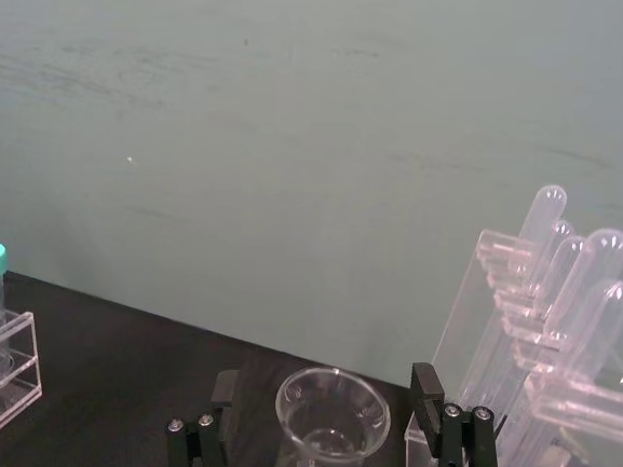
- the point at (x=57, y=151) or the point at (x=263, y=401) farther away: The point at (x=57, y=151).
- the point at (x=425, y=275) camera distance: 63.5cm.
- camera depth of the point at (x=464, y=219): 58.8cm.
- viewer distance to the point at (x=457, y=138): 55.0cm.
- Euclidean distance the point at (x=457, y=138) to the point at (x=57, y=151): 62.4cm.
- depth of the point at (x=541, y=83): 51.4cm.
